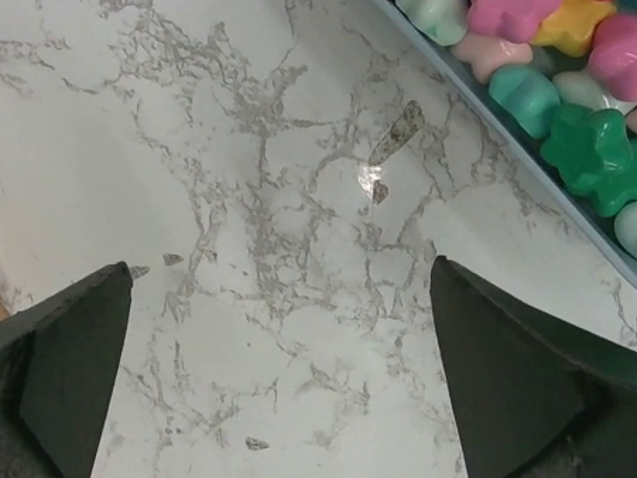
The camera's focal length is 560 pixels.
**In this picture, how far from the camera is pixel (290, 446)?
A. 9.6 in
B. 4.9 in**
A

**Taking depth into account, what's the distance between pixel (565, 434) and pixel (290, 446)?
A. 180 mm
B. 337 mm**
A

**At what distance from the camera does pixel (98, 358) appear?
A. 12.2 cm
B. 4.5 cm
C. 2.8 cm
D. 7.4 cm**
A

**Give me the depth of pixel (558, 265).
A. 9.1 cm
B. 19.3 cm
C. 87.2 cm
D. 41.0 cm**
B

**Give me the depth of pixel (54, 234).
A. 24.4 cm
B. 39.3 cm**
A

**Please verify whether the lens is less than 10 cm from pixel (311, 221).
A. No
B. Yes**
A

